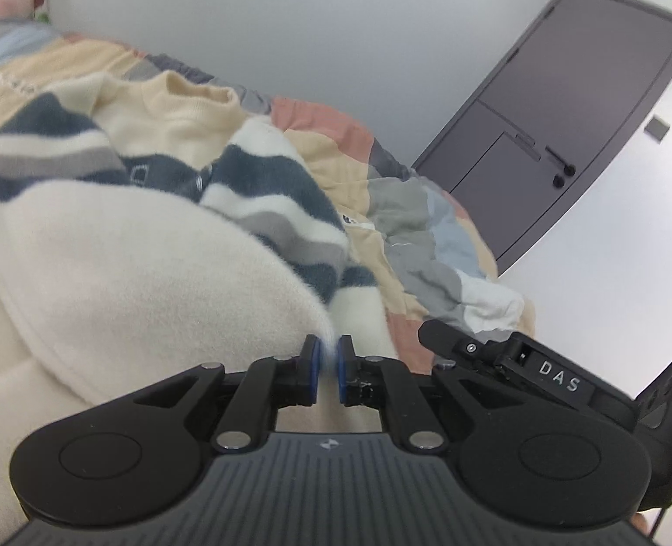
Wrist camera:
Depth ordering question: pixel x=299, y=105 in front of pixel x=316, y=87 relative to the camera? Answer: yes
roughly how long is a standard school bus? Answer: around 11 to 12 metres
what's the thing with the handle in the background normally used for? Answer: getting in and out of a room
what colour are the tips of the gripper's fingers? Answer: they're dark blue.
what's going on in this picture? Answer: a black robot gripper is held over a pale, fuzzy piece of fabric and some striped clothing lying on a patchwork cover, with a door in the background.
